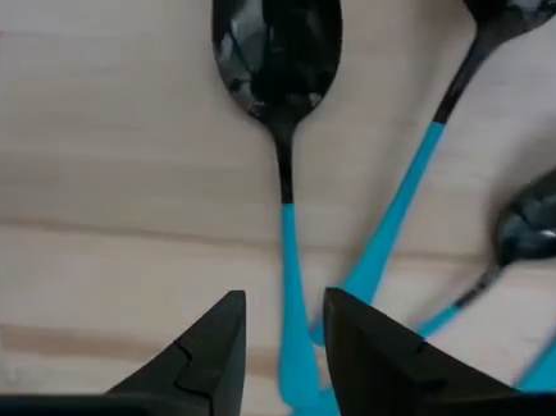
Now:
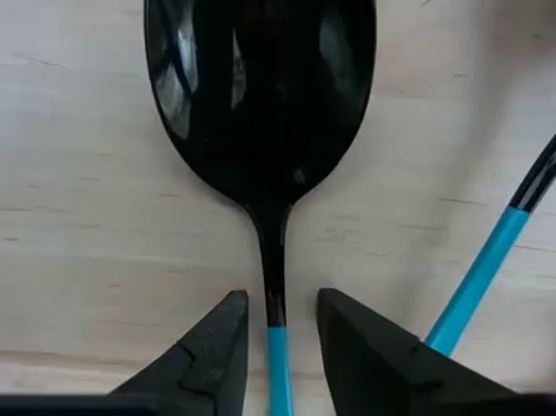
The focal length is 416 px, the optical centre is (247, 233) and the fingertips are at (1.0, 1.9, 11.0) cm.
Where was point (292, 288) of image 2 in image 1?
[298, 181]
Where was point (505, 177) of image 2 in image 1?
[432, 103]
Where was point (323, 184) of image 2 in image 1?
[316, 110]
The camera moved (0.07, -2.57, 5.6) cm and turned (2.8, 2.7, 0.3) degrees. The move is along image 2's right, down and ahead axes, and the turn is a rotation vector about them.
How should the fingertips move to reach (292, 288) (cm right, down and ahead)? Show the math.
Match in image 1: (298, 181)
Lens distortion: small
Without the rotation = (298, 181) rotated by (-2.8, -2.7, -0.3) degrees = (278, 202)
Shift in y = 202 − 288 = -86 px
Pixels from centre = 202 − 233 = -31 px
Depth = (focal length × move down − pixels from centre × move ahead) / shift = (416 × (-2.57) − (-31) × 5.6) / (-86) = (-1069.12 − (-173.6)) / (-86) = -895.52 / (-86) = 10.4 cm
Right of the camera = (x − centre x) × depth / focal length = (292 − 247) × 10.4 / 416 = 1.1 cm
Down from the camera = (y − centre y) × depth / focal length = (288 − 233) × 10.4 / 416 = 1.4 cm
From the fingertips = (right, down, depth) − fingertips = (1.1, 1.4, 10.4) − (1.0, 1.9, 11.0) = (0.1, -0.5, -0.6) cm
Would closing now pinch that exact spot? yes
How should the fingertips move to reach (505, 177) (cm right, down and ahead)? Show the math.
Match in image 1: (432, 103)
Lens distortion: small
Without the rotation = (432, 103) rotated by (-2.8, -2.7, -0.3) degrees = (406, 126)
Shift in x = 406 − 505 = -99 px
Pixels from centre = 406 − 247 = 159 px
Depth = (focal length × move right − pixels from centre × move ahead) / shift = (416 × 0.07 − 159 × 5.6) / (-99) = (29.12 − 890.4) / (-99) = -861.28 / (-99) = 8.7 cm
Right of the camera = (x − centre x) × depth / focal length = (505 − 247) × 8.7 / 416 = 5.4 cm
Down from the camera = (y − centre y) × depth / focal length = (177 − 233) × 8.7 / 416 = -1.2 cm
From the fingertips = (right, down, depth) − fingertips = (5.4, -1.2, 8.7) − (1.0, 1.9, 11.0) = (4.4, -3.1, -2.3) cm
Would closing now pinch that exact spot? no
